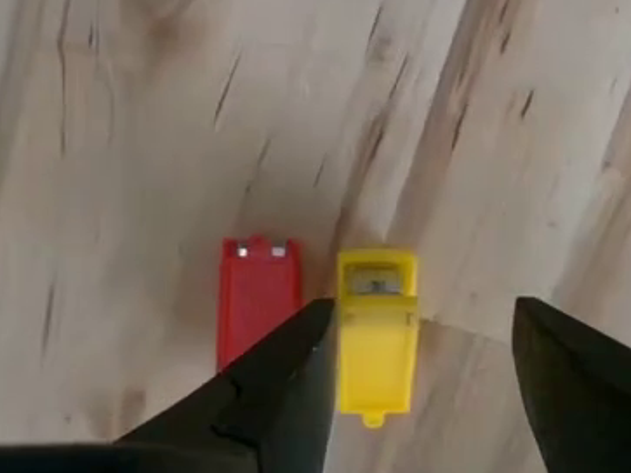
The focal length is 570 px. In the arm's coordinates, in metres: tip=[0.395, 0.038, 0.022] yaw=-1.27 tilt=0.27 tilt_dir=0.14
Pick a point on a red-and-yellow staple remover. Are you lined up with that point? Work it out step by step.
Red-and-yellow staple remover: pixel (376, 355)
Going straight down, the gripper lands at: (427, 308)
Gap right in the image ≈ -0.011 m
Gap up in the image ≈ -0.008 m
Image right, in the arm's axes = (cos(yaw), sin(yaw)) = (cos(-1.27), sin(-1.27)) = (0.296, -0.955)
Image up, in the arm's axes = (-sin(yaw), cos(yaw)) = (0.955, 0.296)
Move = gap right * image right + gap up * image up = -0.011 * (0.296, -0.955) + (-0.008) * (0.955, 0.296) = (-0.011, 0.008) m
Target = tip + move = (0.395, 0.038) + (-0.011, 0.008) = (0.384, 0.046) m
Distance to move = sqrt((-0.011)^2 + 0.008^2) = 0.014 m
Lined up (within 0.02 m)? 0.014 < 0.02, so yes
